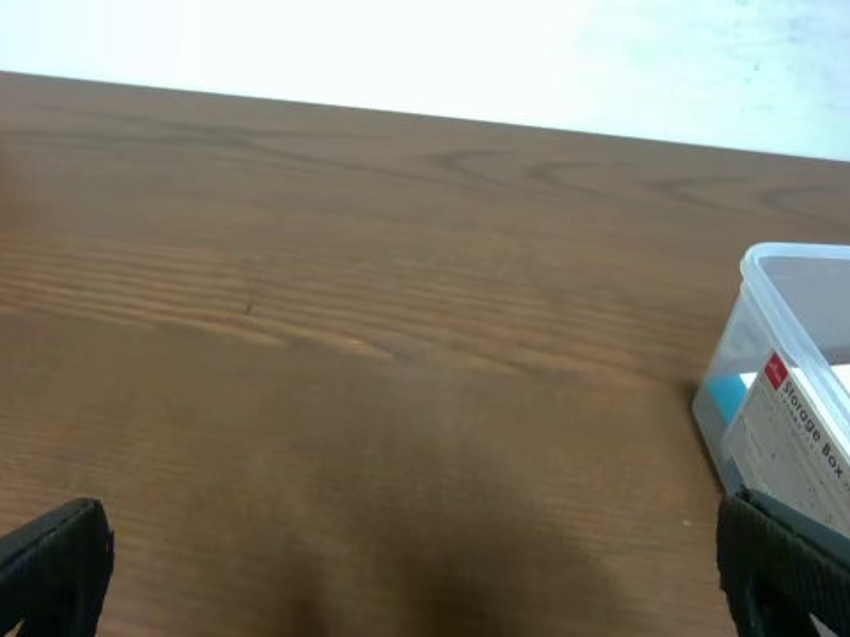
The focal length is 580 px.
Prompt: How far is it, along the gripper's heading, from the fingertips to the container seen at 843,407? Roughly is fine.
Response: 0.09 metres

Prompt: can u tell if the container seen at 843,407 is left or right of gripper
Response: right

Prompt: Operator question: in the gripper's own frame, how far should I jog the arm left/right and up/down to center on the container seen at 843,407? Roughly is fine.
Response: 0.14 metres right, 0.04 metres down

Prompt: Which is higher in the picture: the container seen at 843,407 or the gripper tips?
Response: the container seen at 843,407

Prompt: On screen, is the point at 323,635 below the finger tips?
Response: yes

